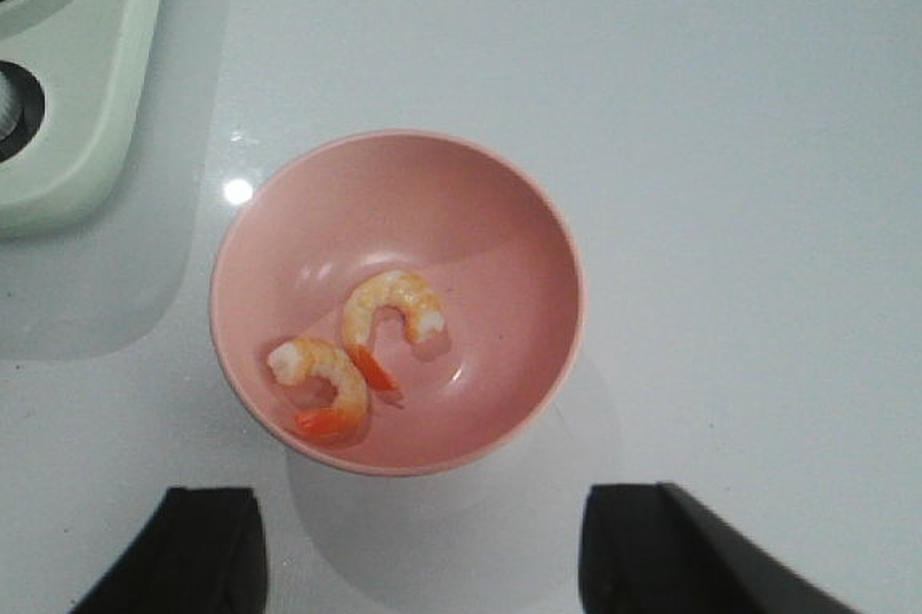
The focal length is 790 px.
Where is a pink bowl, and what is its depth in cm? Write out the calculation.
Position in the image: (429, 203)
Opposite edges: (272, 177), (523, 428)
Size in pixels = sqrt((523 - 272)^2 + (428 - 177)^2) = 355 px
Actual size: about 13.5 cm
Distance from the camera = focal length * actual size / size in pixels = 790 * 13.5 / 355 = 30.0 cm
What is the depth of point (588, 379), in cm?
33.6
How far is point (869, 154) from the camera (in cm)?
37.2
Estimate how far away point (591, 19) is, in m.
0.404
